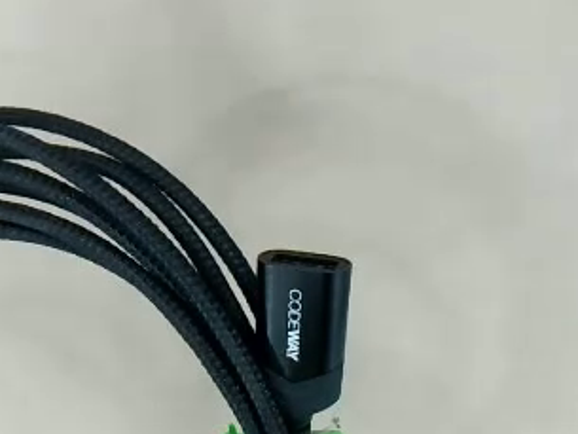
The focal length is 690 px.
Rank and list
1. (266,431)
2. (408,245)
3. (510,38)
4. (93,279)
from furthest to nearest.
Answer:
1. (93,279)
2. (408,245)
3. (510,38)
4. (266,431)

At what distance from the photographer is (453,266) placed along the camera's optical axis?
23.7cm

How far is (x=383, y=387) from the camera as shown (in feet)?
0.82

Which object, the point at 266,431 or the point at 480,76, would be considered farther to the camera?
the point at 480,76

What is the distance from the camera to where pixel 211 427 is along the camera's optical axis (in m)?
0.27

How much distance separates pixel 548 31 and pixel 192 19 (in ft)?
0.39

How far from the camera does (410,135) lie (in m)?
0.23

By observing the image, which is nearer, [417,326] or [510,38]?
[510,38]

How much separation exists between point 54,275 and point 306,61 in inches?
5.02

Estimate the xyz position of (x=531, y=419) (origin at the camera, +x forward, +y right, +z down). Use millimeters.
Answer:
(246, 94, 76)

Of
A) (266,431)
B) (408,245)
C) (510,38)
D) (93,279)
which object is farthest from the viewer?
(93,279)

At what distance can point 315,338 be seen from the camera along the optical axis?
0.441ft

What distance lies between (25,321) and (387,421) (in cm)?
15.2

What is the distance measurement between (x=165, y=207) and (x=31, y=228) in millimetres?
29

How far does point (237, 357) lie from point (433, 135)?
0.12m

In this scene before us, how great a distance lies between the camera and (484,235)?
23.3cm

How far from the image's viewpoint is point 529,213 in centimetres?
22.9

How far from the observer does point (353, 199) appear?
0.24 metres

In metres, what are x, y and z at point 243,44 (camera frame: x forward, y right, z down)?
(0.230, -0.015, -0.059)

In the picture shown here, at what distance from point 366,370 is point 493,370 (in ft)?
0.16

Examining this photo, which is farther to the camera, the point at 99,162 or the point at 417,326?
the point at 417,326

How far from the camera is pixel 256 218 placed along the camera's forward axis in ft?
0.80

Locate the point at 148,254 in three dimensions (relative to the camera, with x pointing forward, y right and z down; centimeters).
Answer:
(13.4, -2.8, 0.7)
